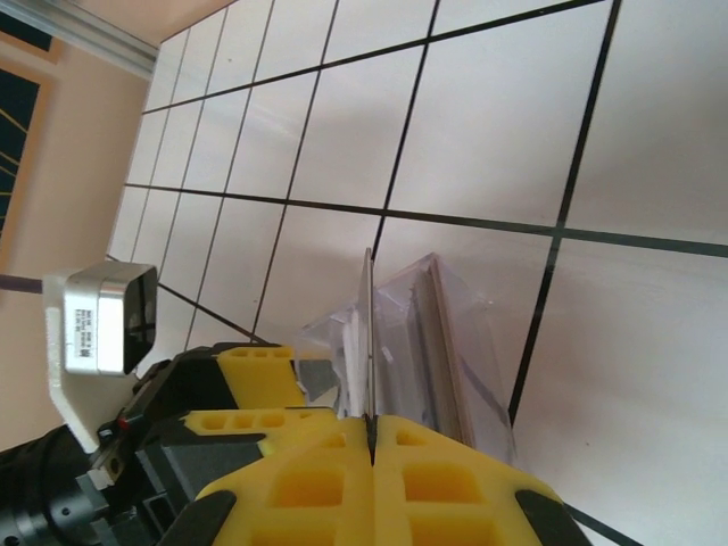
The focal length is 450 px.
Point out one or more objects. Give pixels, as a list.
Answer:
- holder (456, 329)

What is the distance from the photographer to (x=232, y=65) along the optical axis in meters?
0.43

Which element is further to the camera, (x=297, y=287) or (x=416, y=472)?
(x=297, y=287)

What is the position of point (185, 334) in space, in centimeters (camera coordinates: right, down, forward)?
(-15.9, 5.1, 40.2)

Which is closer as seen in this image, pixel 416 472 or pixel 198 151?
pixel 416 472

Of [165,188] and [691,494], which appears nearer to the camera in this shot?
[691,494]

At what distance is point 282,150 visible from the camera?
0.34 meters

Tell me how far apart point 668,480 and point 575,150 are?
4.86 inches

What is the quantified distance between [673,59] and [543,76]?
1.96 inches

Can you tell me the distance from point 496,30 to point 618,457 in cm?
19.6

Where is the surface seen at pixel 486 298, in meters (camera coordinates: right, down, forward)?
(0.054, 0.009, 0.199)

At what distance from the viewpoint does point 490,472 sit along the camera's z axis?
0.07 meters

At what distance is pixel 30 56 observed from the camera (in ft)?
1.92

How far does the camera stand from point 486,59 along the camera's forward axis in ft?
0.72

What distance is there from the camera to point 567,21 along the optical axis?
19.3cm

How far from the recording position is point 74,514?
18.3 centimetres

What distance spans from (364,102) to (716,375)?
228 mm

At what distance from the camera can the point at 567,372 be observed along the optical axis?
0.17 metres
